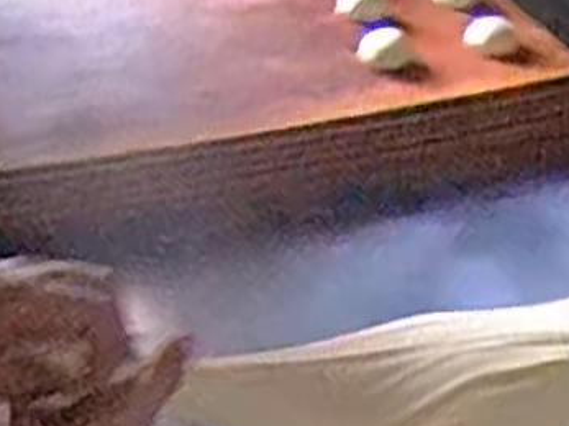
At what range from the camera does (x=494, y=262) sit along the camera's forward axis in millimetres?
1090

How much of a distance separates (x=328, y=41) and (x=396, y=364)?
23.12 inches

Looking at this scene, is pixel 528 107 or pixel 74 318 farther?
pixel 528 107

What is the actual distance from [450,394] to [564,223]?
48.3cm

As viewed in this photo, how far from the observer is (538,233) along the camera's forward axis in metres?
1.168

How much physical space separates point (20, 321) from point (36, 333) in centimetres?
1.3

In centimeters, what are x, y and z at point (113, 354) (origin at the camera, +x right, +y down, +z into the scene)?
(-10.0, 8.4, 69.2)

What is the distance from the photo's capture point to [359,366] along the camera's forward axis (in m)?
0.757

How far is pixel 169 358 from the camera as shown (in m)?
0.708

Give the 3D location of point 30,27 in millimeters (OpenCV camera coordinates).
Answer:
(-243, -179, 1129)

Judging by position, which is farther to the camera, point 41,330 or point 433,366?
point 433,366

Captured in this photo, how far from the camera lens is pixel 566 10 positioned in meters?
1.555

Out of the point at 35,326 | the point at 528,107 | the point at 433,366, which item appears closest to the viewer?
the point at 35,326

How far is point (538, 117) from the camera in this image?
1.150 metres

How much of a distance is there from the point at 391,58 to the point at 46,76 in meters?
0.336

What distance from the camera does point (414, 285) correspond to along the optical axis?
3.416ft

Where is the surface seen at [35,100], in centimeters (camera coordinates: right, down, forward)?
(-22.3, -10.1, 105.6)

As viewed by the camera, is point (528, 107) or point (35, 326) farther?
point (528, 107)

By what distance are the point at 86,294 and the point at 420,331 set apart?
0.830 ft

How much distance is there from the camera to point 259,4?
1266 mm

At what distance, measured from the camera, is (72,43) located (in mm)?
1125

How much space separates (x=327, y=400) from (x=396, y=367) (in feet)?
0.203

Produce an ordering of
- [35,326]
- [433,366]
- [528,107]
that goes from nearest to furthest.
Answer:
1. [35,326]
2. [433,366]
3. [528,107]
